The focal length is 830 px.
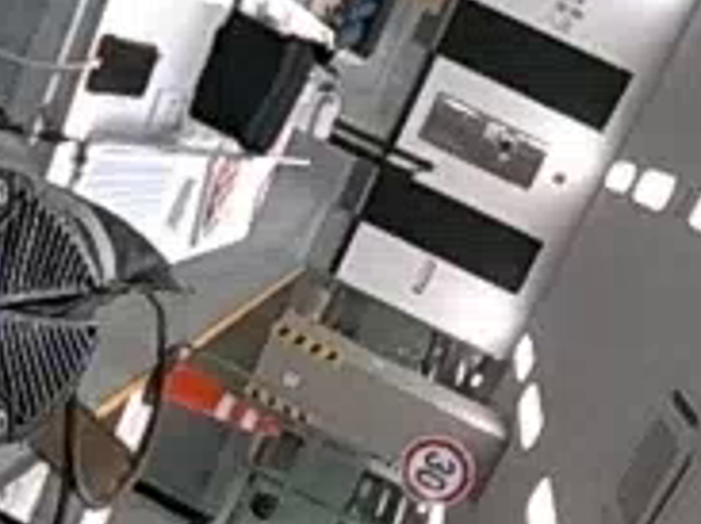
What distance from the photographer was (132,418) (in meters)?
5.107

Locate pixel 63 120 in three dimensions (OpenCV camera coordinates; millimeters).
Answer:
(-363, -179, 1064)

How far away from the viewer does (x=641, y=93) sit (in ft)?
29.225

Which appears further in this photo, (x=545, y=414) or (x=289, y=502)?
(x=289, y=502)

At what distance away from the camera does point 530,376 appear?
26.584 feet

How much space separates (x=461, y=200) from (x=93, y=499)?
7.704 metres

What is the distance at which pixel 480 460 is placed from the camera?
7827 mm

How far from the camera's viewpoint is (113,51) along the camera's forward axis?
3.599 feet

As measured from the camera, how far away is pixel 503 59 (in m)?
9.034

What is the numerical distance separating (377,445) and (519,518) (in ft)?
6.861

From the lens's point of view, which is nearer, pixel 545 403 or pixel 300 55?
pixel 300 55

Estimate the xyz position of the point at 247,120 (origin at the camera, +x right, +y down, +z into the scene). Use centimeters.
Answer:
(-17.4, -23.7, 141.4)

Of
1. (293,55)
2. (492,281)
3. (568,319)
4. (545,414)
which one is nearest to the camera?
(293,55)

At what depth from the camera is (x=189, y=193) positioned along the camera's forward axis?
1629 millimetres

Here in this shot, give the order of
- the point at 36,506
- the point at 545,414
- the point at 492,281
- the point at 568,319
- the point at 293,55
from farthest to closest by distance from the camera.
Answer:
1. the point at 492,281
2. the point at 568,319
3. the point at 545,414
4. the point at 36,506
5. the point at 293,55

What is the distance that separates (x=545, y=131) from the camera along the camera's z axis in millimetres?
9079

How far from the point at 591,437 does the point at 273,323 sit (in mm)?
3831

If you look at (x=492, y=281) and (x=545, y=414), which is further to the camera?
(x=492, y=281)

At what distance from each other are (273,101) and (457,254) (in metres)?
8.168

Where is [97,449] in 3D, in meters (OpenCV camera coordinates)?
(-0.626, 0.467, 2.040)

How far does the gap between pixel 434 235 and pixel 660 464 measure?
222.59 inches

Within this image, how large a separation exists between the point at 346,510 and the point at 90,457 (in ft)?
28.007

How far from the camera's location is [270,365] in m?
7.965
